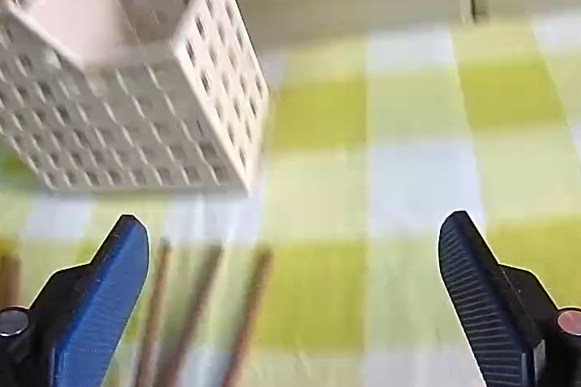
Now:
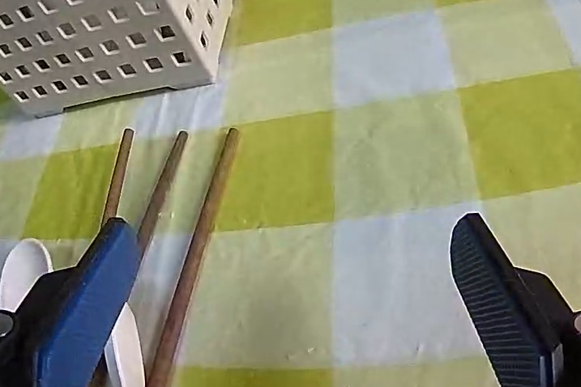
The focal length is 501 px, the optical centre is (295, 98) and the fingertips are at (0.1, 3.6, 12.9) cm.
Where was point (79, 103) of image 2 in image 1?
[110, 191]
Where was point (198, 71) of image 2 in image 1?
[236, 187]
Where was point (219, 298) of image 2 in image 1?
out of view
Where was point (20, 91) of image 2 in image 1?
[49, 173]
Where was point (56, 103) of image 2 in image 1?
[86, 189]
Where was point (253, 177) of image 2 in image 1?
[288, 302]
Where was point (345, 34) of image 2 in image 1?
[379, 155]
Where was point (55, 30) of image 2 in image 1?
[91, 131]
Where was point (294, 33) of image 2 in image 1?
[330, 146]
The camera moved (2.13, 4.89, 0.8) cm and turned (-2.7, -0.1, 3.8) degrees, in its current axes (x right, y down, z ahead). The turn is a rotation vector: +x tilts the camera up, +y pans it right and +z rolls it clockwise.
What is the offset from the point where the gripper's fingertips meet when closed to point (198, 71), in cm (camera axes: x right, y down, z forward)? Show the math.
Match in image 1: (236, 187)
Lens distortion: small
Without the rotation = (236, 187) rotated by (2.7, 0.1, -3.8) degrees = (243, 166)
Disparity in y = 166 - 71 = 95 px
Pixels from centre = 166 - 98 = 68 px
Depth = (focal length * move down - pixels from centre * move ahead) / disparity = (501 * 4.89 - 68 * 0.8) / 95 = (2449.89 - 54.4) / 95 = 2395.49 / 95 = 25.2 cm
Right of the camera = (x - centre x) * depth / focal length = (198 - 295) * 25.2 / 501 = -4.9 cm
Down from the camera = (y - centre y) * depth / focal length = (71 - 98) * 25.2 / 501 = -1.4 cm
Offset = (right, down, depth) - fingertips = (-4.9, -1.4, 25.2) - (0.1, 3.6, 12.9) = (-5.0, -5.0, 12.3) cm
Between the fingers? no
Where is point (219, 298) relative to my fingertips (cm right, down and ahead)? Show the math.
Match in image 1: out of view, so can't triangulate
Depth by eye: about 18.1 cm
Right of the camera: about -2.9 cm
Down from the camera: about 7.7 cm
Offset = (right, down, depth) - fingertips = (-2.9, 7.7, 18.1) - (0.1, 3.6, 12.9) = (-3.0, 4.1, 5.2) cm
Between the fingers? no
